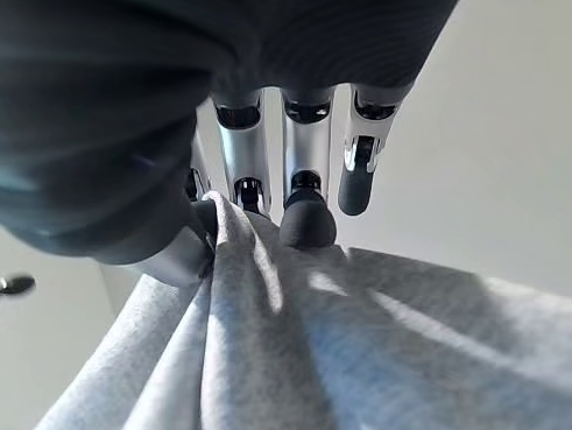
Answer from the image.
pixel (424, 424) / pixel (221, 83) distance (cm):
8.7
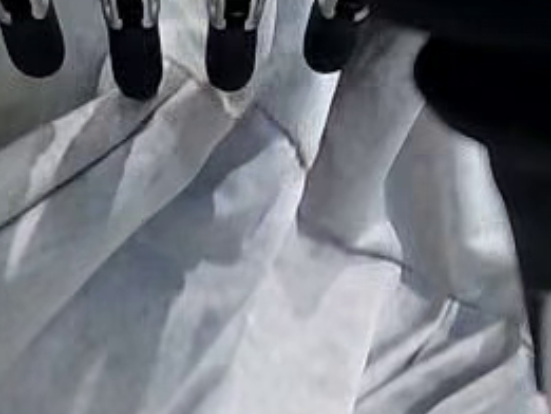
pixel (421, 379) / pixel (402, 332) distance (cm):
2.4
